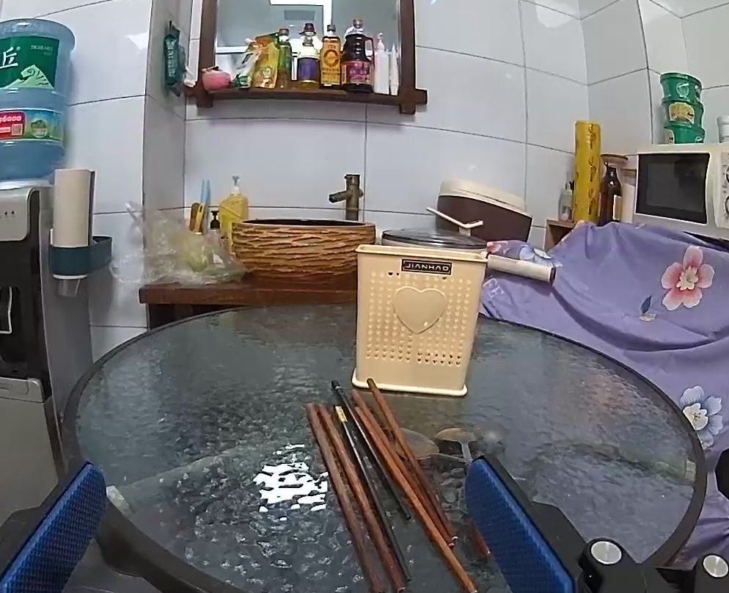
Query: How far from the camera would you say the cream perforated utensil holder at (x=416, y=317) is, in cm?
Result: 48.2 cm.
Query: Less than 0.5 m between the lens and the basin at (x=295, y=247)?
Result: No.
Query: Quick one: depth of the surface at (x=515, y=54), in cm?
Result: 142.9 cm.
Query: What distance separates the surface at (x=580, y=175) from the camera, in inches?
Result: 54.7 in.
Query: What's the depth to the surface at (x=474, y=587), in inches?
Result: 8.6 in.
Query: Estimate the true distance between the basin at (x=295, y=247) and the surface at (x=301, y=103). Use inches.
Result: 24.3 in.
